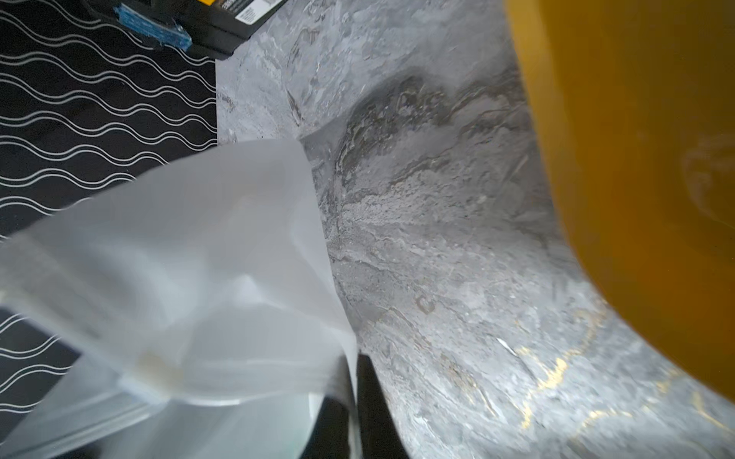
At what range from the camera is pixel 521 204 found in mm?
137

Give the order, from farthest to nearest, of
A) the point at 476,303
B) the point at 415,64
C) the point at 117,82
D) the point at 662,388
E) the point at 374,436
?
the point at 117,82
the point at 415,64
the point at 476,303
the point at 662,388
the point at 374,436

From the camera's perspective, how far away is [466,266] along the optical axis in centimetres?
15.9

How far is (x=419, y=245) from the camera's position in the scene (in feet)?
0.597

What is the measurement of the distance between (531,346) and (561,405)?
0.027 meters

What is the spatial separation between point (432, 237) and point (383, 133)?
0.280 ft

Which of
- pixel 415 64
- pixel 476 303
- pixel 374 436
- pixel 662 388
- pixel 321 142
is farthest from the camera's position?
pixel 321 142

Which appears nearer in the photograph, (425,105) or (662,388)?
(662,388)

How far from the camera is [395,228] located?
0.196m

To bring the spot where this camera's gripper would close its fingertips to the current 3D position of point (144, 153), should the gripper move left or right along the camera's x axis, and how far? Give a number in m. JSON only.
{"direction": "left", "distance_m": 0.395}

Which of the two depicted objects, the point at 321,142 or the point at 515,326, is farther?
the point at 321,142

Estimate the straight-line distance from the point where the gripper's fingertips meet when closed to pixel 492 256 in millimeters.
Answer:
100

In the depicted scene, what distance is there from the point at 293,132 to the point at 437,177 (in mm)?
188

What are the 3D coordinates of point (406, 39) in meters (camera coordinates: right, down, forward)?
(0.036, -0.123, 0.184)

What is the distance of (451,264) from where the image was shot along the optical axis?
6.53 inches

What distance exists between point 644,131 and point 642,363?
9.0 centimetres

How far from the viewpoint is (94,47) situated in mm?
432

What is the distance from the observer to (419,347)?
18.5 centimetres

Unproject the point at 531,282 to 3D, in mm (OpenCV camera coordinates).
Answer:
(93, 29, 135)

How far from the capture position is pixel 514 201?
5.49 inches

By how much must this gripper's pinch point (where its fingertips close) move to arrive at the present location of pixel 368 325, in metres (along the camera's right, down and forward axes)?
(0.010, 0.029, 0.123)

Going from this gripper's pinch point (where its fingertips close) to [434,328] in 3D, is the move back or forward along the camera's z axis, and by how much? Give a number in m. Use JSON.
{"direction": "forward", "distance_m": 0.080}

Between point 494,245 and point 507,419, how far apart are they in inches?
3.61

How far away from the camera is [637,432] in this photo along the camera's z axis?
0.110 m

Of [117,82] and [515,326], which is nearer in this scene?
[515,326]

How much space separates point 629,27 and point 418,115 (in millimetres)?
101

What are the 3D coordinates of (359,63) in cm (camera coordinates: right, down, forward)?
(0.3, -12.6, 21.6)
